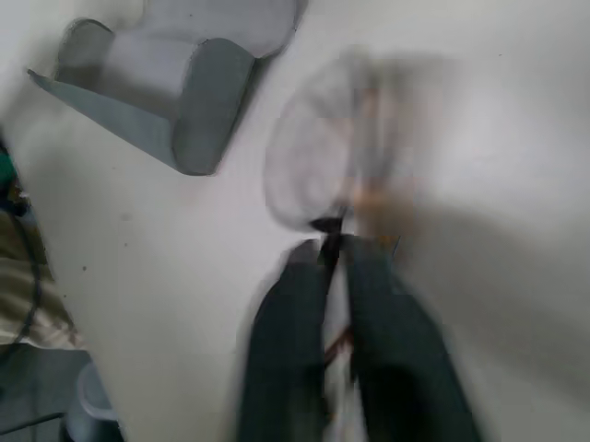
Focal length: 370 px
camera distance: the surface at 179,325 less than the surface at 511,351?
no

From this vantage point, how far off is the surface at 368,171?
11.7 centimetres

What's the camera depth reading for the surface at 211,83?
15.4 centimetres

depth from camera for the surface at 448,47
11.9 centimetres

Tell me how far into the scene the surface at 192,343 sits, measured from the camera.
14.8 centimetres

